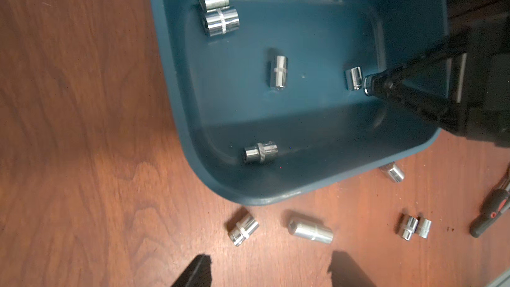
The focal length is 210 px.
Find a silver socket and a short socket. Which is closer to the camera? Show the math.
Silver socket: pixel (303, 228), depth ≈ 20.4 cm
Short socket: pixel (409, 222), depth ≈ 27.8 cm
Compare the depths: 20.4 < 27.8
Answer: silver socket
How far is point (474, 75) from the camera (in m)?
0.123
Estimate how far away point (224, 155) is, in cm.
17.8
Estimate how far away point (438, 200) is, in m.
0.321
